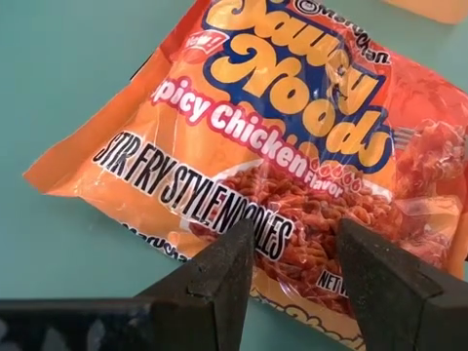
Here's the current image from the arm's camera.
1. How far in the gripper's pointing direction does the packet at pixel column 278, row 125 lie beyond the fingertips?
Roughly 0.7 cm
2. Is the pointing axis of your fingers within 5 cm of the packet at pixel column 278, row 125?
Yep
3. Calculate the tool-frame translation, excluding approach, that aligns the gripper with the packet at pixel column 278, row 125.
Left: 0.6 cm, up: 3.6 cm
